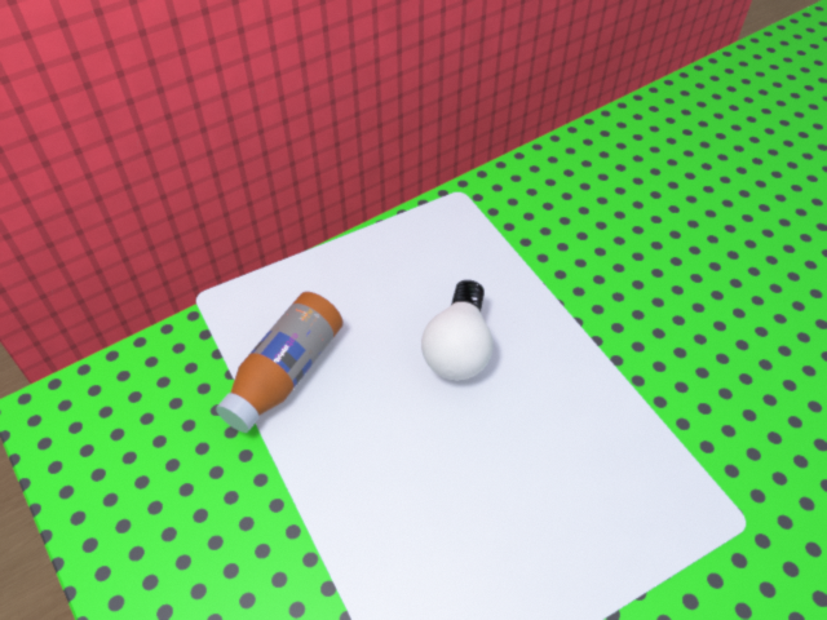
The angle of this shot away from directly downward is 38 degrees.
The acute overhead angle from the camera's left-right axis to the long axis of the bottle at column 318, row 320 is 60 degrees.
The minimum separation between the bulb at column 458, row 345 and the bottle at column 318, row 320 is 6.9 cm.
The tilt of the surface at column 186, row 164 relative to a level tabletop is 90 degrees.
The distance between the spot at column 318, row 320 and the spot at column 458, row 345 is 11.6 cm.
